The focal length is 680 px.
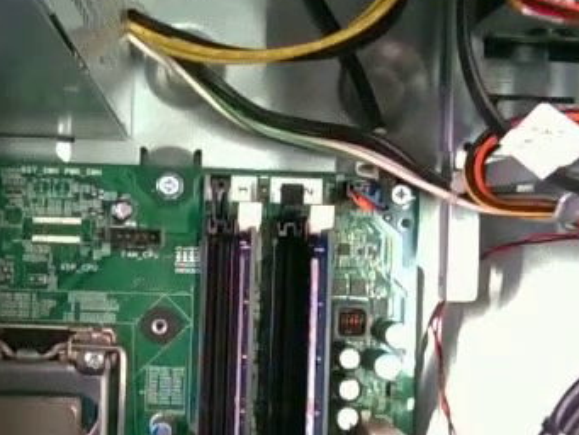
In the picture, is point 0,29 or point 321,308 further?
point 321,308

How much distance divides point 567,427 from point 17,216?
0.164m

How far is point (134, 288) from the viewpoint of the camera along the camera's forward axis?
0.204 metres

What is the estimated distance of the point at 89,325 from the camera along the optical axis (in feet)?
0.654

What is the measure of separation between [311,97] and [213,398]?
0.101m

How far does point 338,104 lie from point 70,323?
111 millimetres

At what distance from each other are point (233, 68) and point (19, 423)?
0.425 ft

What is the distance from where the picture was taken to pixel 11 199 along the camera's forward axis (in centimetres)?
20.0

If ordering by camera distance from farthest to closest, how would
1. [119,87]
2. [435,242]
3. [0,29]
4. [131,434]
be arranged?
[435,242] > [131,434] > [119,87] > [0,29]

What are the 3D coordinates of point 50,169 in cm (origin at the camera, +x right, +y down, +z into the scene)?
(-7.4, -1.5, 20.2)

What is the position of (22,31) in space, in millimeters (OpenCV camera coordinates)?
(-40, -28, 98)

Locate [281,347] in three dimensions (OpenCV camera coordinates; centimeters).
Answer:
(-0.3, 3.9, 20.3)

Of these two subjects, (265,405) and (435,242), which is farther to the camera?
(435,242)

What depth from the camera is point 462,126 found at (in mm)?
228

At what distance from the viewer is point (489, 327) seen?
23.7 centimetres

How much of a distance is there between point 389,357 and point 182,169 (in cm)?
8.6

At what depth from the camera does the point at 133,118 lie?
0.709 ft

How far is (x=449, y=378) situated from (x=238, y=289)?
0.081 meters

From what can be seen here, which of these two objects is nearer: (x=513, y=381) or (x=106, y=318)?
(x=106, y=318)

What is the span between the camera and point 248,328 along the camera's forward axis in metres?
0.201

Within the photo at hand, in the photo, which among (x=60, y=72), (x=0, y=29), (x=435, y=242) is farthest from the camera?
(x=435, y=242)

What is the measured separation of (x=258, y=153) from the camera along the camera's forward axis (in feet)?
0.723

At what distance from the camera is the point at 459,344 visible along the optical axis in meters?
0.235
